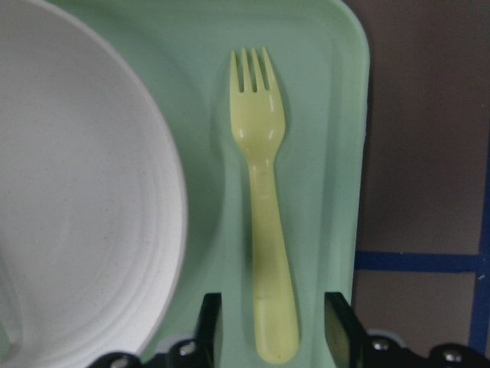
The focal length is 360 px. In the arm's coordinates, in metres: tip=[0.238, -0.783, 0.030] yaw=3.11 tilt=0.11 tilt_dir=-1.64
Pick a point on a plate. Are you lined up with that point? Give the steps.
Plate: at (76, 191)
Spot straight below the gripper: (270, 297)
Gap right in the image ≈ -0.099 m
Gap up in the image ≈ 0.057 m
Image right, in the arm's axes = (cos(yaw), sin(yaw)) = (cos(3.11), sin(3.11)) = (-1.000, 0.032)
Image up, in the arm's axes = (-sin(yaw), cos(yaw)) = (-0.032, -1.000)
Move = gap right · image right + gap up · image up = -0.099 · (-1.000, 0.032) + 0.057 · (-0.032, -1.000) = (0.097, -0.060) m
Goal = tip + move = (0.238, -0.783) + (0.097, -0.060) = (0.335, -0.843) m
Distance to move = √(0.097² + (-0.060)²) = 0.114 m
Lined up (within 0.02 m)? 0.114 ≥ 0.02, so no
